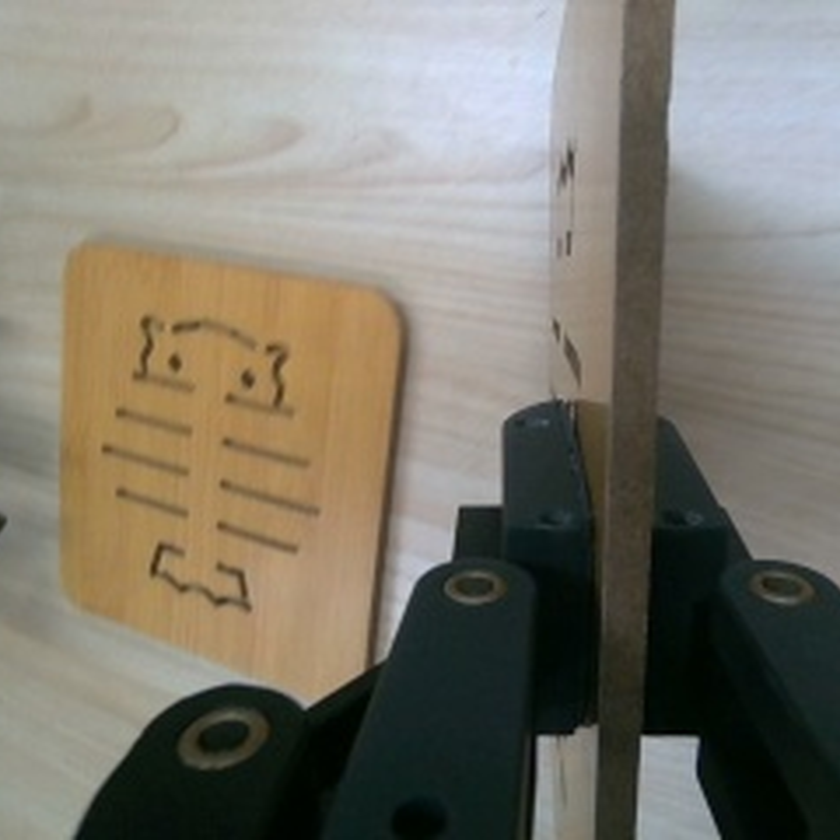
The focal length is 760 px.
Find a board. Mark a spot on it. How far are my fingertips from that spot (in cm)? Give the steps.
Where the fingertips would meet: pixel (580, 463), depth ≈ 11.2 cm
Board: pixel (229, 358), depth ≈ 25.0 cm
Ahead = object depth - fingertip depth = 25.0 - 11.2 = 13.8 cm
Right of the fingertips ≈ -10.4 cm
Down from the fingertips ≈ -2.6 cm
Distance = √(ahead² + right² + down²) = √(13.8² + (-10.4)² + (-2.6)²) = 17.5 cm
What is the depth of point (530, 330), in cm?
21.9
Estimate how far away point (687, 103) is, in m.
0.194
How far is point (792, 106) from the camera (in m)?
0.186
